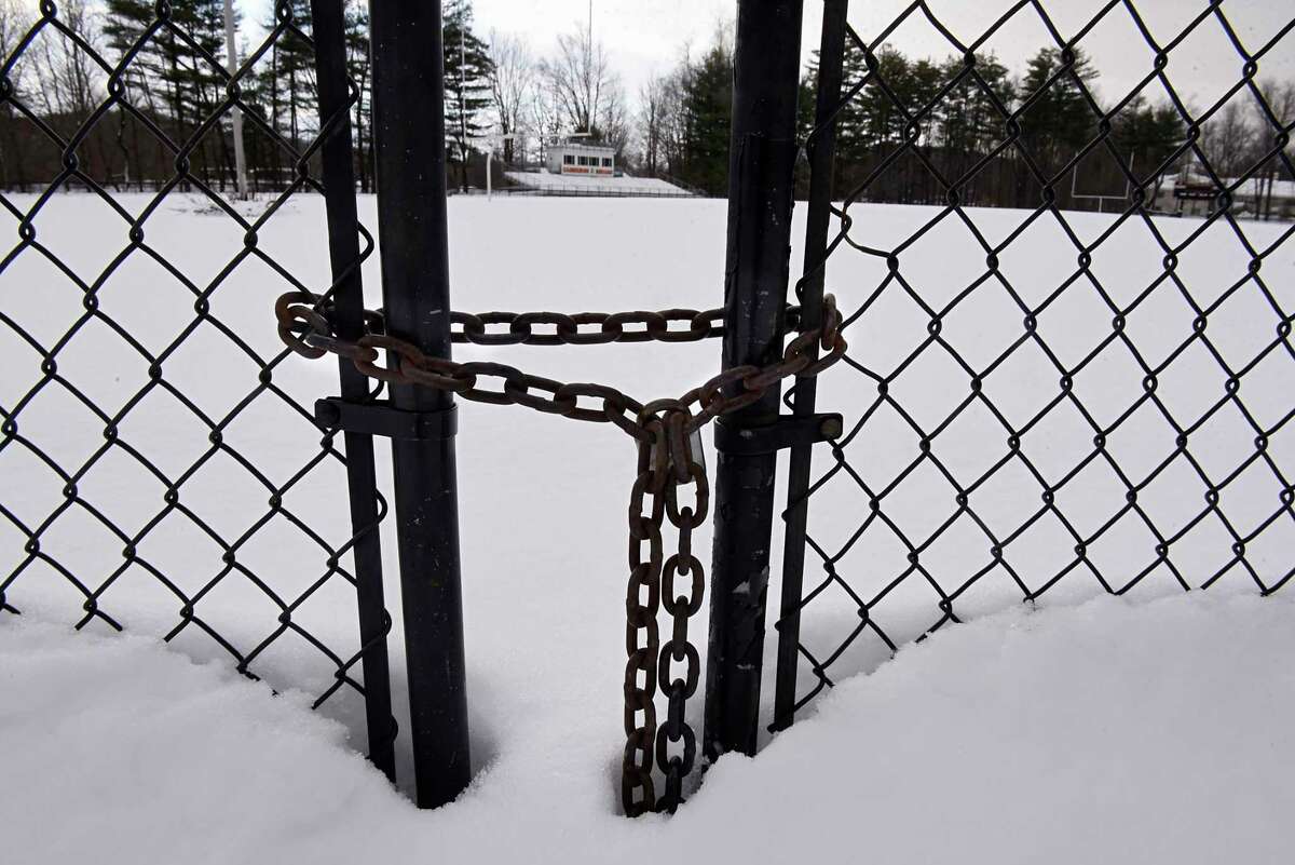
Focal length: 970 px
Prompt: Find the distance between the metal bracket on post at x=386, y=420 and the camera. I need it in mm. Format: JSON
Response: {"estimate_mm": 676}

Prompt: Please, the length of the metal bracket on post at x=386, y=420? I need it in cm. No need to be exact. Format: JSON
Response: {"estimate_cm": 10}

